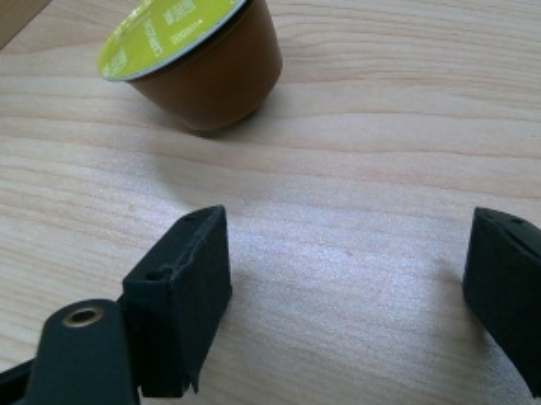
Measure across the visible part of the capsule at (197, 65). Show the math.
Real span: about 5.0 cm
Endpoints: (97, 65), (281, 65)
Span in pixels = 281 - 97 = 184 px
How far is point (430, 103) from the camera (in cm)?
13.9
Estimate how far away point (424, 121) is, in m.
0.135
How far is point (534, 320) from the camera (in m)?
0.066
